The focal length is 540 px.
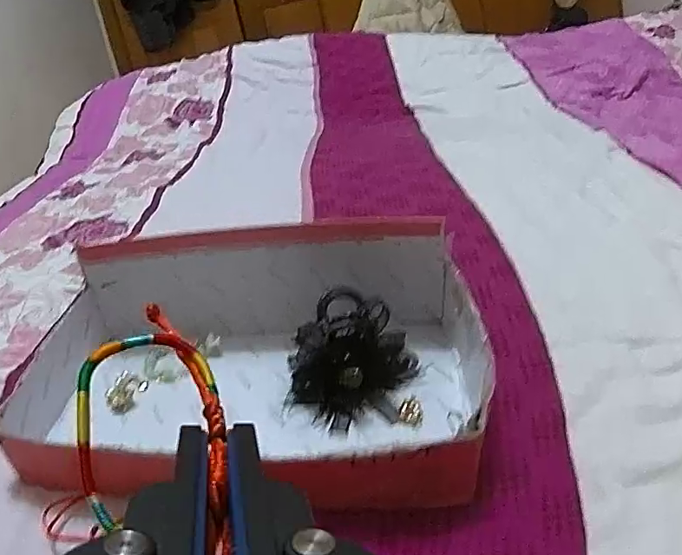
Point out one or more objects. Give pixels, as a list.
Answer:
- rainbow bracelet (123, 388)

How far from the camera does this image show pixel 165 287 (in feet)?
1.254

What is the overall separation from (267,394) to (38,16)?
2.846 metres

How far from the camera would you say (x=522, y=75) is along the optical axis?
103.0 cm

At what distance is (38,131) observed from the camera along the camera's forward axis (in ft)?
7.433

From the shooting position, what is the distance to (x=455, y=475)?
0.784 feet

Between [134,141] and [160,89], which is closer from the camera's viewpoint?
[134,141]

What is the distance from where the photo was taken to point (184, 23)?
2.864m

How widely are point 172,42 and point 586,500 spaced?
3.266 m

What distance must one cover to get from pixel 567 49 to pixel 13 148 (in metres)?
2.272

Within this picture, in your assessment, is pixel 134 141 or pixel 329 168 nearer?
pixel 329 168

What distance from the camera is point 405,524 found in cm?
24.3

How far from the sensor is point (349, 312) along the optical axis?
33.9 centimetres

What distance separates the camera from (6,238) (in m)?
0.662

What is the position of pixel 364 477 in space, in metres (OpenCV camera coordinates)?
(0.014, 0.092, 0.237)

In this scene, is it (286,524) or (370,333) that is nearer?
(286,524)

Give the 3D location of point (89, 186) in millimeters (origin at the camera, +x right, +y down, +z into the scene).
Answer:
(-419, -161, 823)

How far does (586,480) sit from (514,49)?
1.114 metres
